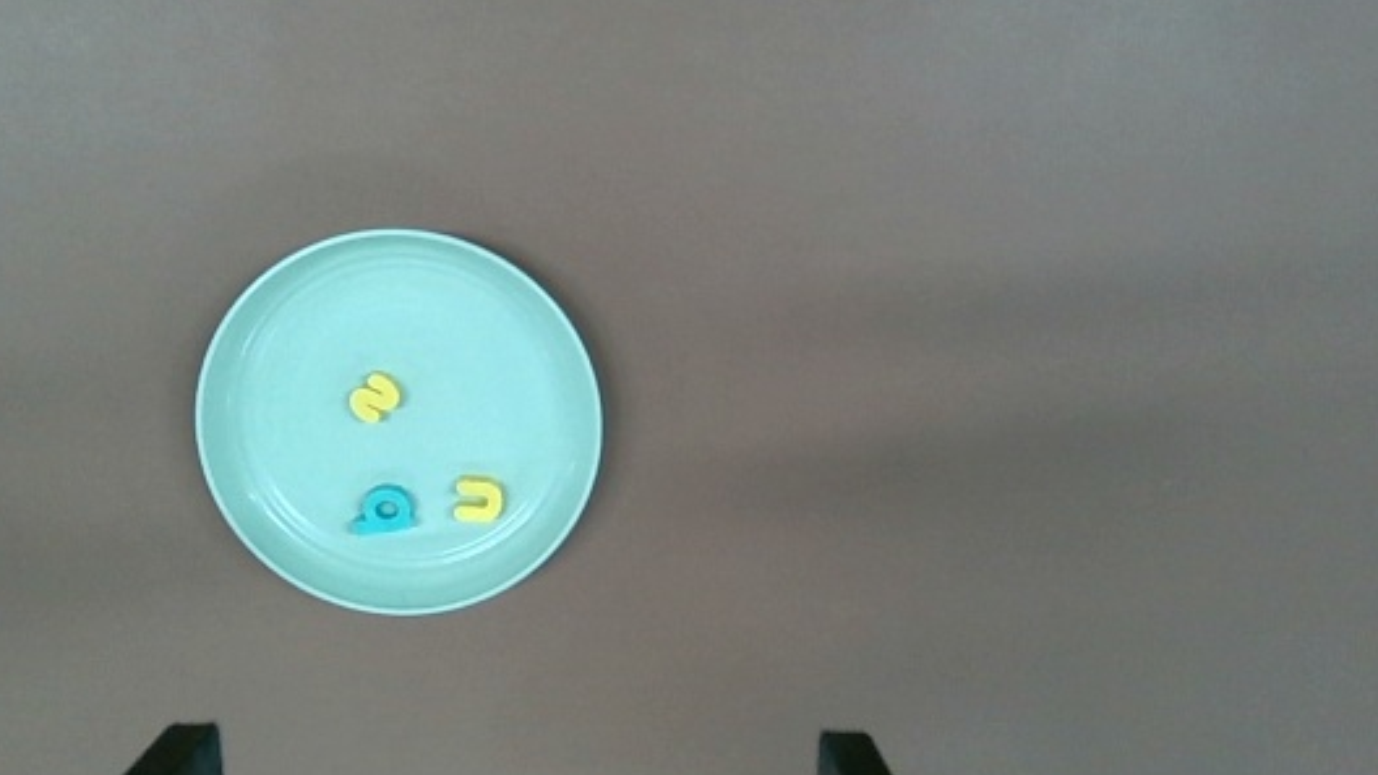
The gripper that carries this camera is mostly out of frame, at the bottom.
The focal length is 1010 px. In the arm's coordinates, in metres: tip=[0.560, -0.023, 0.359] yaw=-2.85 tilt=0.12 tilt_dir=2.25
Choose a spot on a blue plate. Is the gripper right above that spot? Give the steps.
Blue plate: pixel (400, 400)
Spot straight below the gripper: (535, 345)
Offset right in the picture ≈ -0.069 m
Offset up in the picture ≈ -0.028 m
Picture right, in the arm's axes = (cos(yaw), sin(yaw)) = (cos(-2.85), sin(-2.85)) = (-0.958, -0.287)
Picture up, in the arm's axes = (-sin(yaw), cos(yaw)) = (0.287, -0.958)
Move = offset right × picture right + offset up × picture up = -0.069 × (-0.958, -0.287) + (-0.028) × (0.287, -0.958) = (0.058, 0.047) m
New position = tip + move = (0.560, -0.023) + (0.058, 0.047) = (0.618, 0.024) m
Length of the move = √(0.058² + 0.047²) = 0.075 m
Lined up (within 0.02 m)? 0.075 ≥ 0.02, so no
